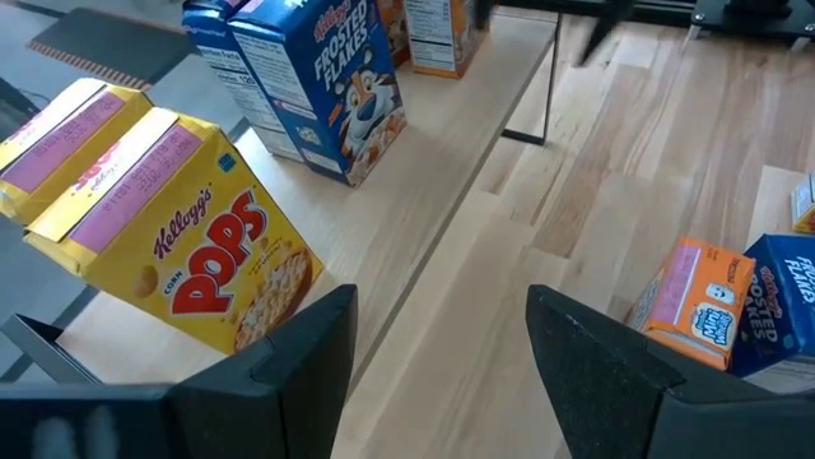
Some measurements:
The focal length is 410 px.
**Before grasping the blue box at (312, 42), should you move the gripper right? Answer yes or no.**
No

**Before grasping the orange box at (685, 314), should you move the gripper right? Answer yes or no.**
Yes

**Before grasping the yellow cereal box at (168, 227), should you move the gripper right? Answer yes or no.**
No

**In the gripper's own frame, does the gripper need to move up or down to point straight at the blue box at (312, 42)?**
Up

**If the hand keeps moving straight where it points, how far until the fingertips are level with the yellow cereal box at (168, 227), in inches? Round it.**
2 in

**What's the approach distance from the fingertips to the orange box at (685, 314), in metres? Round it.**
0.10 m

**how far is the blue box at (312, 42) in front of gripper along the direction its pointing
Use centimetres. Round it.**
13 cm

